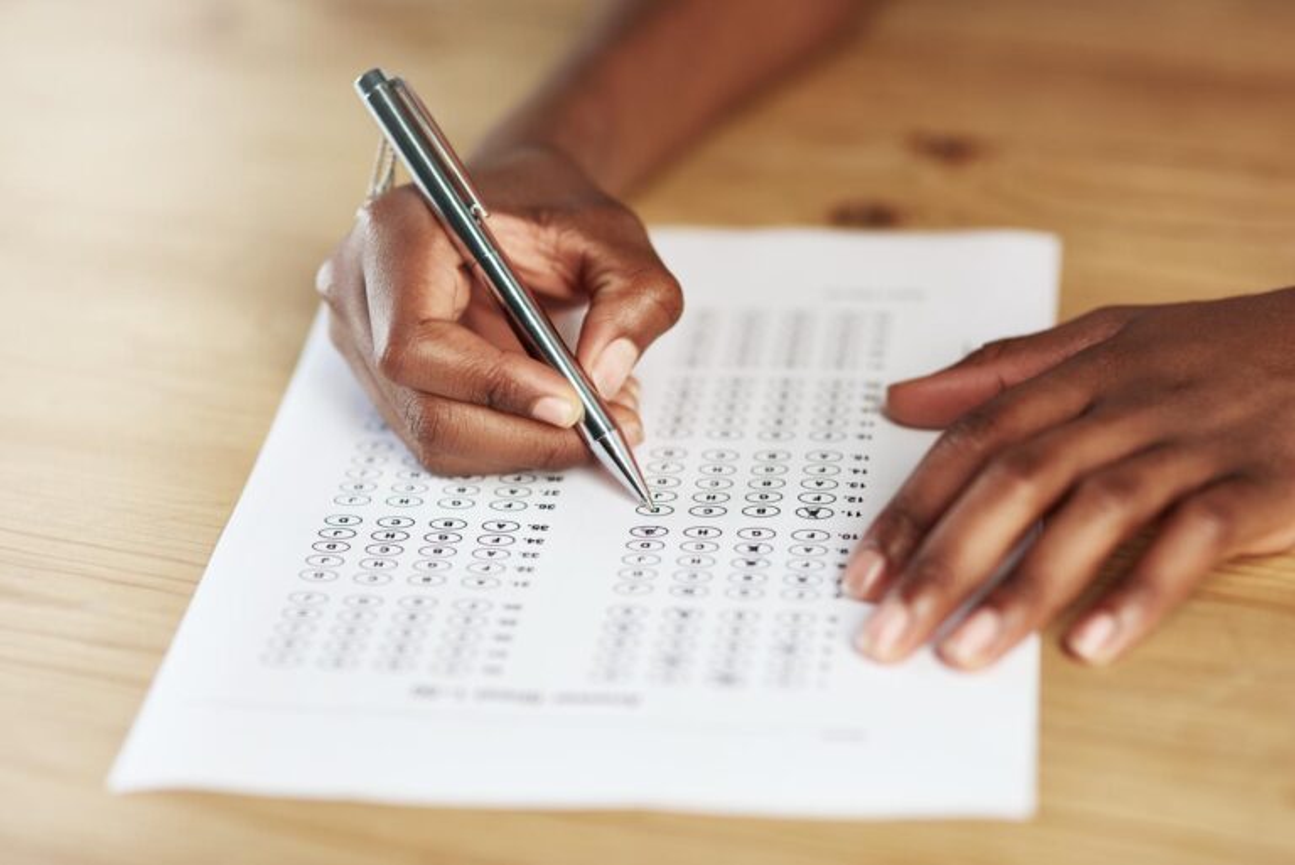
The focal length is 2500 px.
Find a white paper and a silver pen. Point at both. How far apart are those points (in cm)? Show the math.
White paper: pixel (609, 587), depth ≈ 59.9 cm
Silver pen: pixel (491, 258), depth ≈ 63.0 cm
Difference in the image plane ≈ 8.6 cm
Depth difference = 63.0 − 59.9 = 3.1 cm
Total distance = √(difference in the image plane² + depth difference²) = √(8.6² + 3.1²) = 9.1 cm
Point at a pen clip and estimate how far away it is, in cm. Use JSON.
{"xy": [440, 149], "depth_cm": 64.2}
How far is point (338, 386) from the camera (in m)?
0.679
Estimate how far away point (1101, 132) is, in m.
0.758
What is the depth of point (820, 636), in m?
0.580
